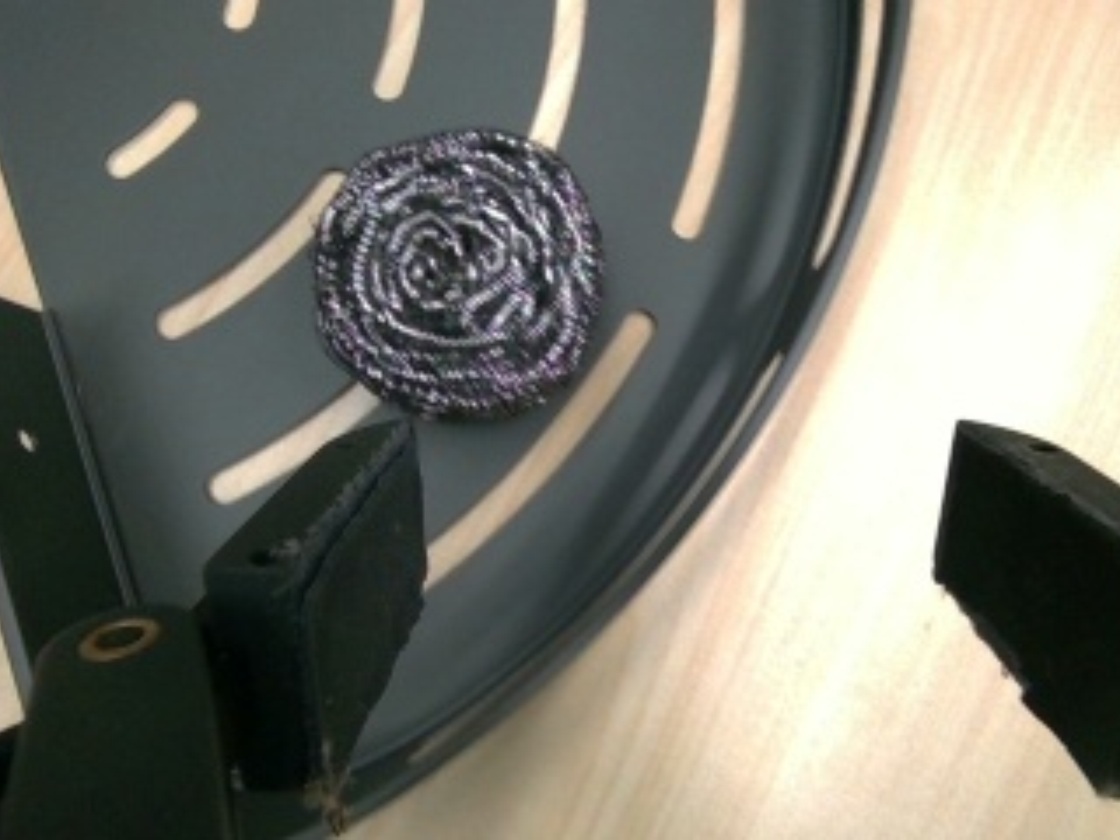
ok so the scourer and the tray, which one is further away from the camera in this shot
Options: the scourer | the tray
the tray
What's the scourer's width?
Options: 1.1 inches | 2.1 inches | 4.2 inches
2.1 inches
